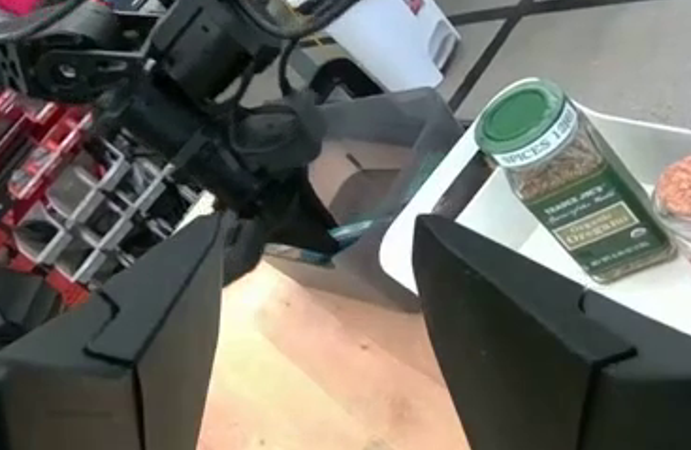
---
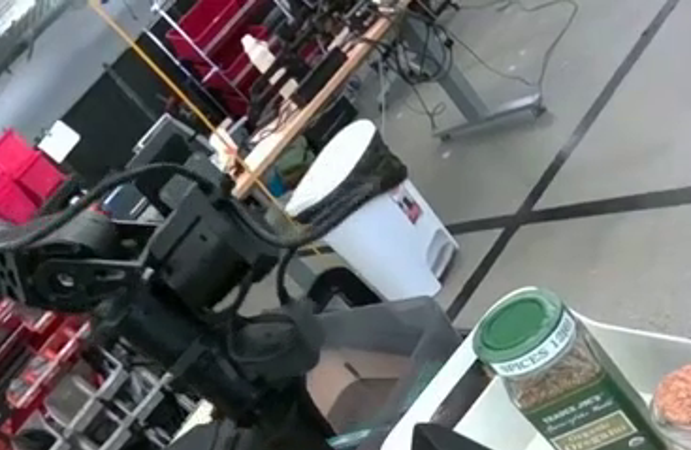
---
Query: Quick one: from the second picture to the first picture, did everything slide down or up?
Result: up
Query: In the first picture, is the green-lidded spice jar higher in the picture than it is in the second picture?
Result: yes
